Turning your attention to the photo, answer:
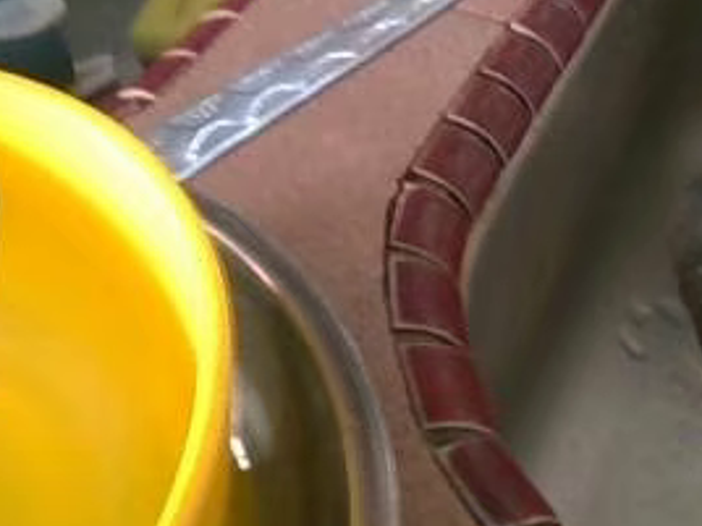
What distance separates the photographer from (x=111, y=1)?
52.9cm

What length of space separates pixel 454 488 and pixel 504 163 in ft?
0.287

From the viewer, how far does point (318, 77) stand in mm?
248

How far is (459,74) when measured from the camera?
0.810 feet

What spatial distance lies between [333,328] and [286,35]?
0.097m

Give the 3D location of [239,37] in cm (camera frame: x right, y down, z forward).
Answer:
(-2.8, -5.6, 25.9)

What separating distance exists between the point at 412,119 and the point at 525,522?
98 mm

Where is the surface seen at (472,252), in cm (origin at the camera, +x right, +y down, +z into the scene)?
(2.5, -0.3, 22.4)

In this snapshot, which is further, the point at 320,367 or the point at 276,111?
the point at 276,111

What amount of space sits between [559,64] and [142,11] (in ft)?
0.932

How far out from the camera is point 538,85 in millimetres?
252

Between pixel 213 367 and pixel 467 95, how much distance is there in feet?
0.470

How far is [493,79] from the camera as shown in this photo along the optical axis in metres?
0.248

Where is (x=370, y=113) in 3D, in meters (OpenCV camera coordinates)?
(0.004, -0.034, 0.238)

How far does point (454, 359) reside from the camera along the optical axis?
7.69 inches

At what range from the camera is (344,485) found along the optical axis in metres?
0.170

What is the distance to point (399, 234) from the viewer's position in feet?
0.696

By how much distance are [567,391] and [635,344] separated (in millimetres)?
38

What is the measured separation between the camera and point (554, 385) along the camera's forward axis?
0.358 meters
